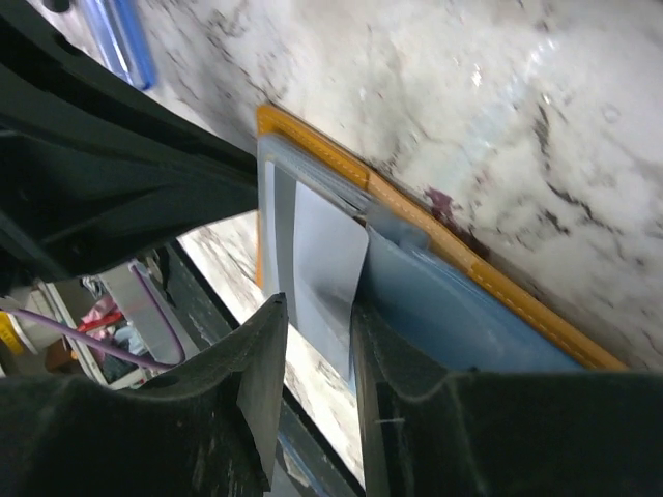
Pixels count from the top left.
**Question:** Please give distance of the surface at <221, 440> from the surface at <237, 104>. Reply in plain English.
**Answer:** The direct distance between the surface at <221, 440> and the surface at <237, 104> works out to 5.7 in.

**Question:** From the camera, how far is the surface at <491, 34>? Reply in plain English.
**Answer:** As far as I can tell, the surface at <491, 34> is 3.4 in from the camera.

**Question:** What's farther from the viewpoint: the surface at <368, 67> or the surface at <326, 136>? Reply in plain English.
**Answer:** Given the surface at <368, 67> and the surface at <326, 136>, the farther one from the lens is the surface at <326, 136>.

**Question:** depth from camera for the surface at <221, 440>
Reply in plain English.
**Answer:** In camera coordinates, the surface at <221, 440> has a depth of 2.4 in.

